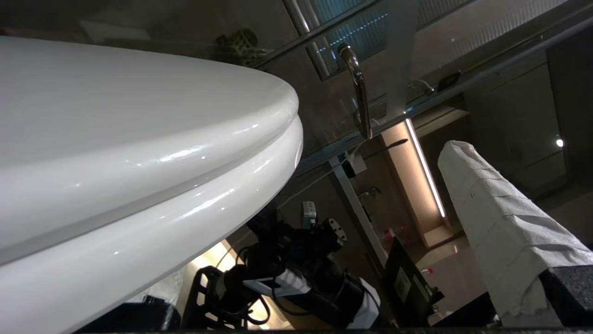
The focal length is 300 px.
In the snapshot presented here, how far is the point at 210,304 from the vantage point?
62.4 cm

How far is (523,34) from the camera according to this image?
41.03 inches

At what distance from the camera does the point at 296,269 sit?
1.994ft

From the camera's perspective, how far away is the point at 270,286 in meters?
0.610

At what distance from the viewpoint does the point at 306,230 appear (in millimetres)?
573

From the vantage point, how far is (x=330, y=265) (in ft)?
2.008

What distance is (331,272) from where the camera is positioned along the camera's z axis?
61.7 cm

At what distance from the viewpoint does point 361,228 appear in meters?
1.423

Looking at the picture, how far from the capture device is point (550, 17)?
104.1 cm
